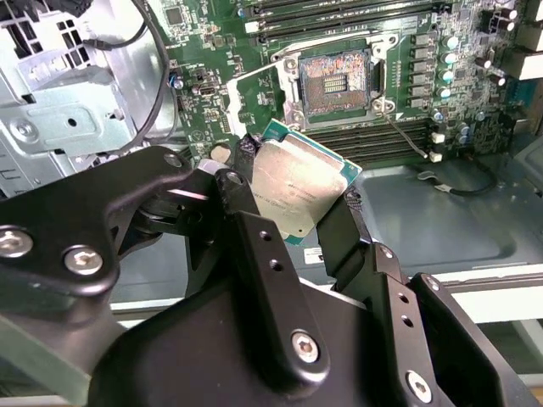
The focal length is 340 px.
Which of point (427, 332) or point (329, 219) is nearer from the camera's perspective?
point (427, 332)

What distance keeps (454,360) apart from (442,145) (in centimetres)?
25.5

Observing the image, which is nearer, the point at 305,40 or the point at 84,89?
the point at 84,89

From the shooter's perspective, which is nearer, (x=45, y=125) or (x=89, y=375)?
(x=89, y=375)

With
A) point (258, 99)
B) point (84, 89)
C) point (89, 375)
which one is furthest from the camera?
point (258, 99)

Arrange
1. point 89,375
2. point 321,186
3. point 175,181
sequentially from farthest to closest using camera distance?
point 321,186 > point 175,181 > point 89,375

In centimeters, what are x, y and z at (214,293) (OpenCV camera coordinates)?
(-1.2, 2.0, 7.4)

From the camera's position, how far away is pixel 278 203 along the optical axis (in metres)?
0.15

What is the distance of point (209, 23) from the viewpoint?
0.865 feet

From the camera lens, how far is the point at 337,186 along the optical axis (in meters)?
0.15

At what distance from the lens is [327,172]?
142 millimetres

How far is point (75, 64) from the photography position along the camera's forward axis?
0.27m

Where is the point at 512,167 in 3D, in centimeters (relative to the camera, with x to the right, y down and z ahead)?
(20.1, -2.8, 27.5)

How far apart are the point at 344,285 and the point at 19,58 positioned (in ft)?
0.79

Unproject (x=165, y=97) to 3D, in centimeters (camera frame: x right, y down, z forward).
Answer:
(-9.7, -9.7, 31.0)

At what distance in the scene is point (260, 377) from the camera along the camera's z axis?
0.06 metres

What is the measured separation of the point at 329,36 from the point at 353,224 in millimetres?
194

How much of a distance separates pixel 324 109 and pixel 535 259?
0.633 feet

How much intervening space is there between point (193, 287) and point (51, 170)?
0.21 meters

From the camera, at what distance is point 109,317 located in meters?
0.07

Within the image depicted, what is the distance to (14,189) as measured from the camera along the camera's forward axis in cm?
26.2

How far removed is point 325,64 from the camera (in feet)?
0.91
